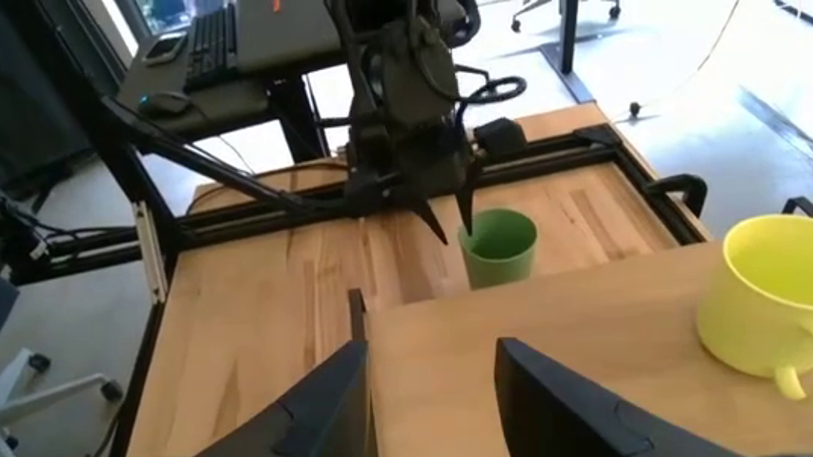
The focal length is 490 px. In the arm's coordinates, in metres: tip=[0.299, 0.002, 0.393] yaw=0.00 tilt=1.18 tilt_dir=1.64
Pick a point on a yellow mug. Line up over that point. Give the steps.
Yellow mug: at (784, 302)
Spot straight below the gripper: below the image
Error right in the image ≈ 0.204 m
Error up in the image ≈ 0.138 m
Image right, in the arm's axes = (cos(yaw), sin(yaw)) = (cos(0.00), sin(0.00)) = (1.000, 0.000)
Image up, in the arm's axes = (-sin(yaw), cos(yaw)) = (0.000, 1.000)
Move = error right · image right + error up · image up = 0.204 · (1.000, 0.000) + 0.138 · (0.000, 1.000) = (0.204, 0.138) m
Goal = tip + move = (0.299, 0.002) + (0.204, 0.138) = (0.503, 0.140) m
Distance to move = √(0.204² + 0.138²) = 0.246 m
Lined up before moving (within 0.02 m)? 0.246 ≥ 0.02, so no
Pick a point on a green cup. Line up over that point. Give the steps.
Green cup: at (489, 264)
Spot straight below the gripper: below the image
Error right in the image ≈ 0.046 m
Error up in the image ≈ 0.323 m
Image right, in the arm's axes = (cos(yaw), sin(yaw)) = (cos(0.00), sin(0.00)) = (1.000, 0.000)
Image up, in the arm's axes = (-sin(yaw), cos(yaw)) = (0.000, 1.000)
Move = error right · image right + error up · image up = 0.046 · (1.000, 0.000) + 0.323 · (0.000, 1.000) = (0.046, 0.323) m
Goal = tip + move = (0.299, 0.002) + (0.046, 0.323) = (0.345, 0.325) m
Distance to move = √(0.046² + 0.323²) = 0.326 m
Lined up before moving (within 0.02 m)? 0.326 ≥ 0.02, so no
